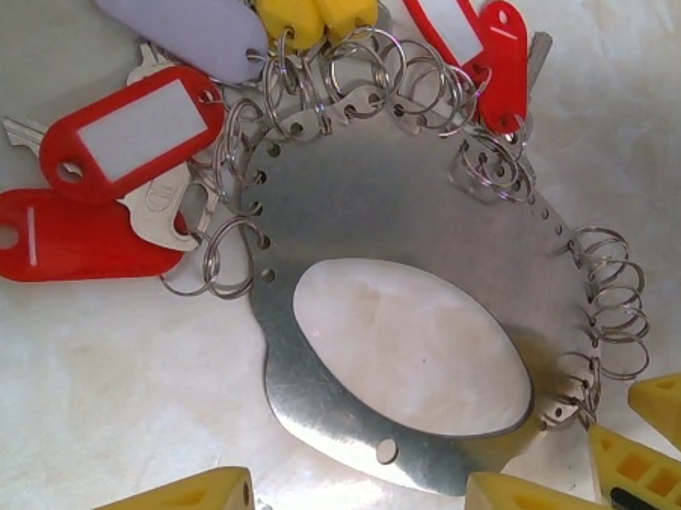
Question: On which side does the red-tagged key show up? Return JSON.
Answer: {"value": "left"}

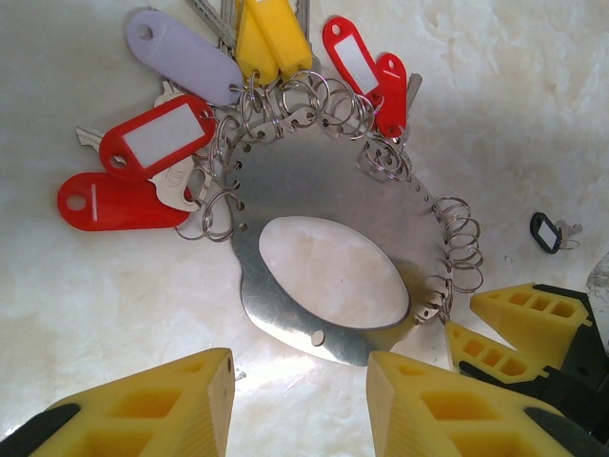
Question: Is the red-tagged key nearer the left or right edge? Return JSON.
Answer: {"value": "left"}

